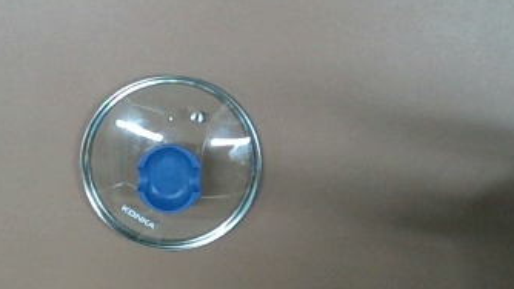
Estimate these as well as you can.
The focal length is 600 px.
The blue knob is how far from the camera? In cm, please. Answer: 51.4 centimetres
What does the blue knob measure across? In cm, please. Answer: 5.2 centimetres
